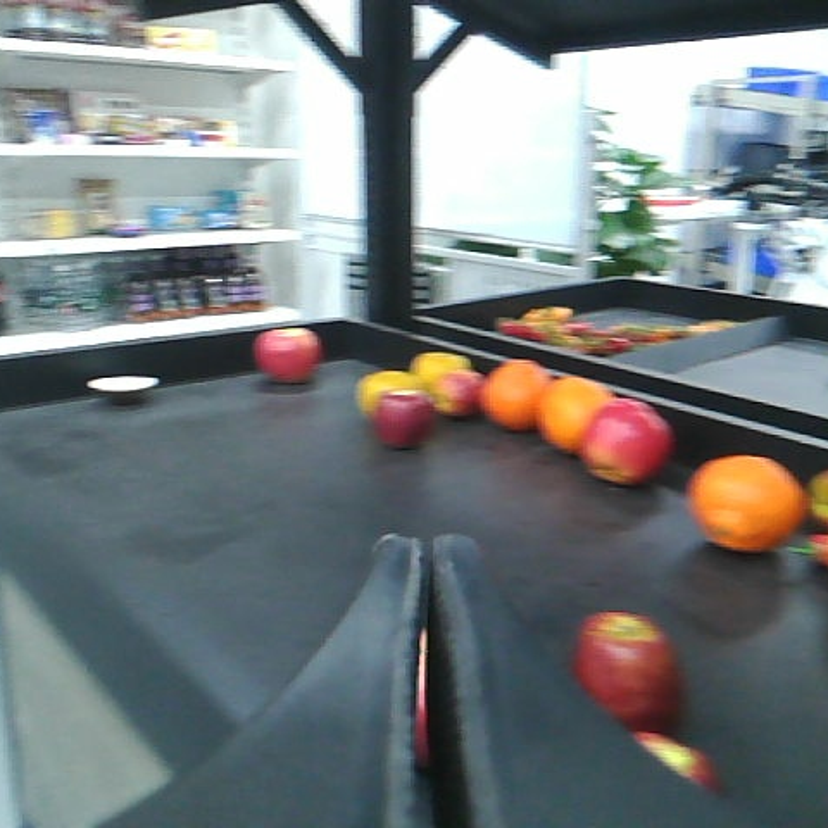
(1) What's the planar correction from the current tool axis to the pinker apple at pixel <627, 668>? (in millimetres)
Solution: 123 mm to the right, 267 mm down
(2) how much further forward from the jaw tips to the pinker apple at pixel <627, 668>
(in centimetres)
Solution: ~31 cm
